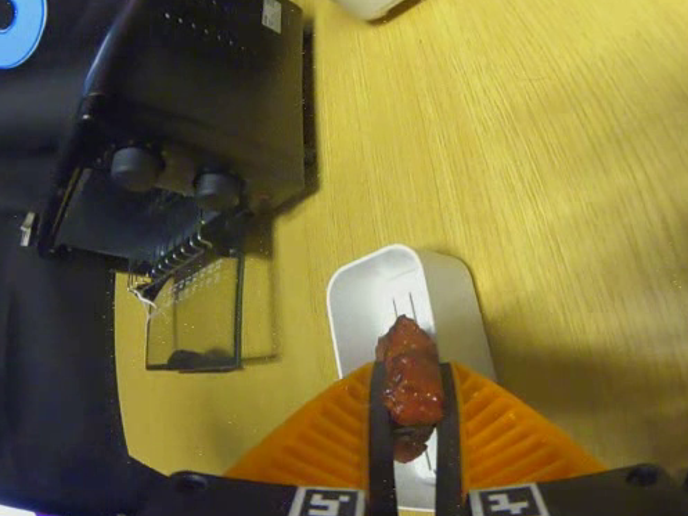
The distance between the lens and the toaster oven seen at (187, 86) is 11.0 in.
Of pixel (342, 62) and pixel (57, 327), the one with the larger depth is pixel (57, 327).
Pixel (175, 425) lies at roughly 22.4 in from the camera.
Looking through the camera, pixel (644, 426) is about 6.1 in away.
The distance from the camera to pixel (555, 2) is 8.1 in.
